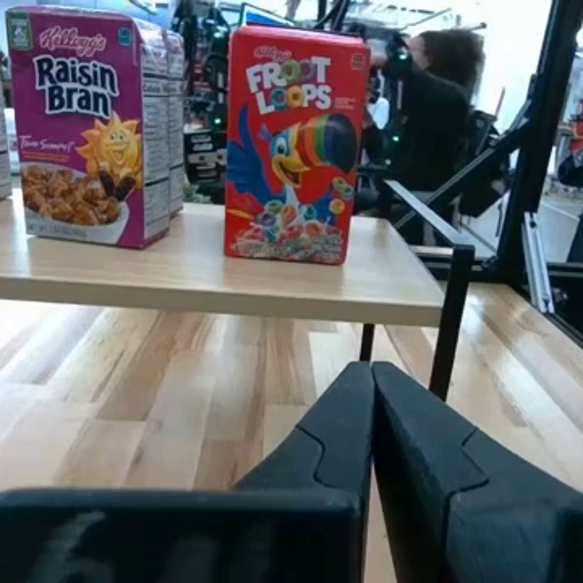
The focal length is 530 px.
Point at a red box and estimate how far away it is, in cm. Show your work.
Position in the image: (297, 97)
Edge pixels: (228, 139), (359, 150)
Apparent size = √((359 - 228)² + (150 - 139)²) = 131 px
Real size ≈ 7.2 cm
Depth = focal length · real size / apparent size = 530 · 7.2 / 131 = 29.1 cm
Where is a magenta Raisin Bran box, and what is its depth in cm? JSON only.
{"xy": [88, 62], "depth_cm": 26.1}
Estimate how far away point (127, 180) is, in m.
0.285
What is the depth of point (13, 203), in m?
0.377
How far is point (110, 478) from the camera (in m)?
0.342
